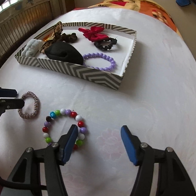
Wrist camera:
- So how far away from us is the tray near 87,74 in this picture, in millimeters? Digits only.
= 143
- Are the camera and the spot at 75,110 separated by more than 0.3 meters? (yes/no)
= no
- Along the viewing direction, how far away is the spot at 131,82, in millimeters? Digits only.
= 162
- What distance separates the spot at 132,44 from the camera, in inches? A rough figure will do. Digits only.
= 8
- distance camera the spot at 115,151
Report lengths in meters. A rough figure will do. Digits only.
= 0.11
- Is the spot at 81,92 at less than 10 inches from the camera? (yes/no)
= yes
